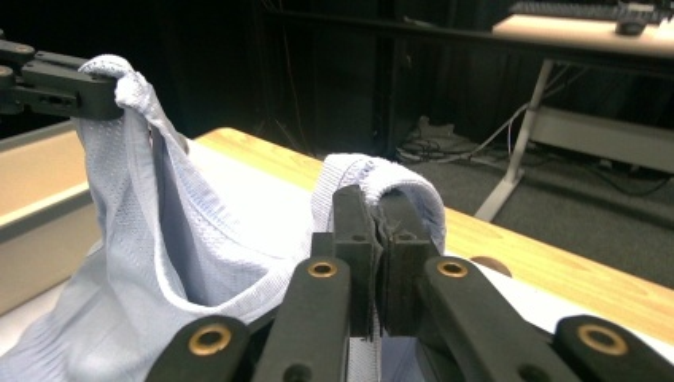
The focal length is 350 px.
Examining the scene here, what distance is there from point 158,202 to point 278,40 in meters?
1.339

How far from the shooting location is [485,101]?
1.858 metres

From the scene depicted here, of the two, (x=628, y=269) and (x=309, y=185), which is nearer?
(x=309, y=185)

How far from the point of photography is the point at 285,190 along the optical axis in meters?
0.479

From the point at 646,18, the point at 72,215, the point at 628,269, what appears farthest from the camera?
the point at 628,269

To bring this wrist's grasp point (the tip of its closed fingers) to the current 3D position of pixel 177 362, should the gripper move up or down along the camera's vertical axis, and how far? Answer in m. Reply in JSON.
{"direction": "down", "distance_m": 0.018}

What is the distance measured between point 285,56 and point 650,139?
1.412m

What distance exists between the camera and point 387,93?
1508 mm

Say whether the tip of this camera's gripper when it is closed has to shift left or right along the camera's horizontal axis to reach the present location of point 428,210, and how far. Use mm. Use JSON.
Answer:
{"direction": "right", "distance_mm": 25}

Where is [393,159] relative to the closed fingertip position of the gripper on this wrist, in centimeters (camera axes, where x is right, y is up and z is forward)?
(29.3, 17.0, 171.6)

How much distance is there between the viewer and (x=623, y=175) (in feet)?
5.583

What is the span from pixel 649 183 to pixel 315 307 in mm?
2180

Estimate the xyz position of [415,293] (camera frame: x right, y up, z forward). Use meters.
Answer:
(0.018, -0.023, 0.076)

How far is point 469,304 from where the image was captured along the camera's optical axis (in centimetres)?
5.9

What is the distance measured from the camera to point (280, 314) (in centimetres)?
5.7

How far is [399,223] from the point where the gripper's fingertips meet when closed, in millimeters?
28

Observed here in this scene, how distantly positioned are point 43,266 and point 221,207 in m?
0.273

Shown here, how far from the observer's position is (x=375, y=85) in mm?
1521

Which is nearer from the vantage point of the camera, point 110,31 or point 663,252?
point 110,31

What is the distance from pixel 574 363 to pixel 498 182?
71.05 inches

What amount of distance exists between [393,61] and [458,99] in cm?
72.8

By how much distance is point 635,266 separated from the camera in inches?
48.43

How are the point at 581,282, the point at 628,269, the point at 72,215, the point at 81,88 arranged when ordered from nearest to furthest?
the point at 81,88, the point at 72,215, the point at 581,282, the point at 628,269

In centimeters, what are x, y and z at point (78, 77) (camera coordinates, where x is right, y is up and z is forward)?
(-13.4, 5.9, 17.8)

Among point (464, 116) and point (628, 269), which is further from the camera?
point (464, 116)

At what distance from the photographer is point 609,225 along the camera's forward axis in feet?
4.619

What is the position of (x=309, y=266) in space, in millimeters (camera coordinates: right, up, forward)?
(-6, -15, 70)
